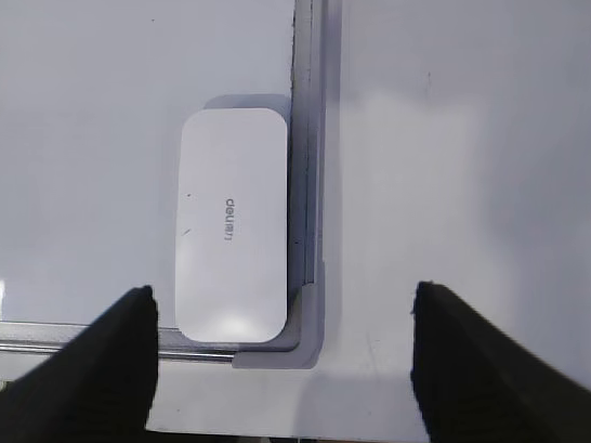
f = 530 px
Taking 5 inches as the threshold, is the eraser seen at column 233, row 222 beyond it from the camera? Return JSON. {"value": true}
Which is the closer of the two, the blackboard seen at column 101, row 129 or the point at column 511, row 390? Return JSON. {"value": "point at column 511, row 390"}
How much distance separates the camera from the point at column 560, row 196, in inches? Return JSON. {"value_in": 12.6}
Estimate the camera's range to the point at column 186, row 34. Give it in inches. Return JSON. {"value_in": 13.5}
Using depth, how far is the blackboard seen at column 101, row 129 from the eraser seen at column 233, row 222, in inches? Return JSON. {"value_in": 4.7}
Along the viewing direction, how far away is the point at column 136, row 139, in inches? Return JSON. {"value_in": 13.2}
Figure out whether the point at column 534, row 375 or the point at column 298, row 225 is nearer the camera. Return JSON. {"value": "point at column 534, row 375"}
